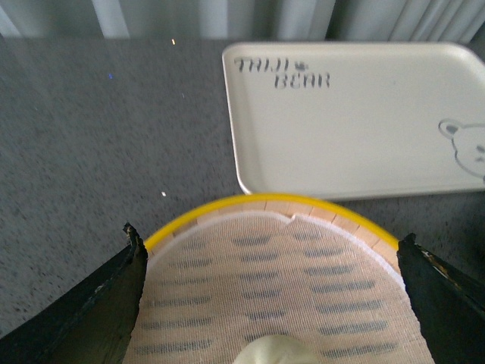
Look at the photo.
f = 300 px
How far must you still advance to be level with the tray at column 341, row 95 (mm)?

338 mm

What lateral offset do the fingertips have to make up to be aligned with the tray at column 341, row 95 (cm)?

right: 12.6 cm

